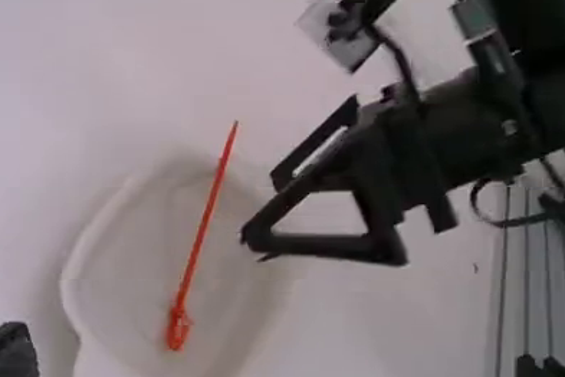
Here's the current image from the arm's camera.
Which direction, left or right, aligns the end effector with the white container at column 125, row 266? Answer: left
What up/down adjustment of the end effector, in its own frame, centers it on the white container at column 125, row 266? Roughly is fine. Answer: 18 centimeters down
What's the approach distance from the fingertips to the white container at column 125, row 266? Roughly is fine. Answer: 25 centimeters
